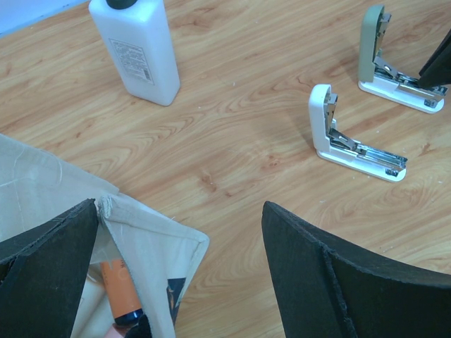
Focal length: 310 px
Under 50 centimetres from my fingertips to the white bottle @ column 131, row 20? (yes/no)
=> yes
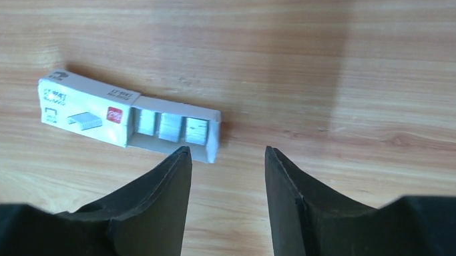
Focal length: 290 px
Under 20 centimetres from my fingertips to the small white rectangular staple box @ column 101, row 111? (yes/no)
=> yes
